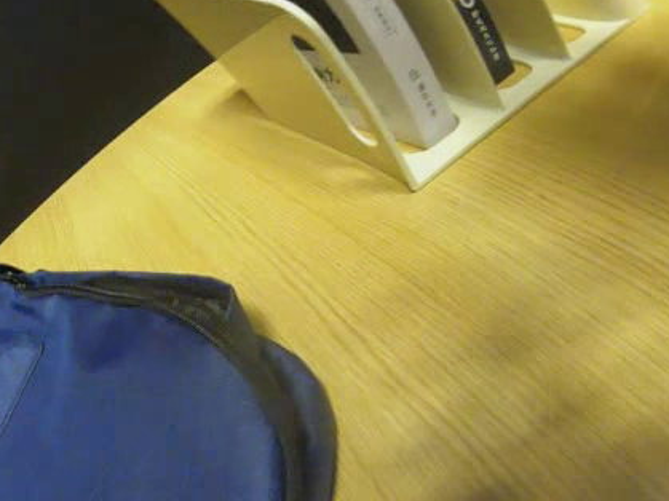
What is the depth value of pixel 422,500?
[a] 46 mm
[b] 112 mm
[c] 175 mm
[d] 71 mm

[c] 175 mm

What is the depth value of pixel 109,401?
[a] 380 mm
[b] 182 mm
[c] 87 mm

[b] 182 mm

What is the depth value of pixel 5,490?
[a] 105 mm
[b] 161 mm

[b] 161 mm

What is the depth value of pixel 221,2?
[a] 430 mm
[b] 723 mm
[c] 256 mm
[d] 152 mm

[c] 256 mm

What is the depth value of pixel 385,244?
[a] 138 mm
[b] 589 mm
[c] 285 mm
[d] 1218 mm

[c] 285 mm

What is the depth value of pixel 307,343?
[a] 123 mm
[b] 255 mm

[b] 255 mm

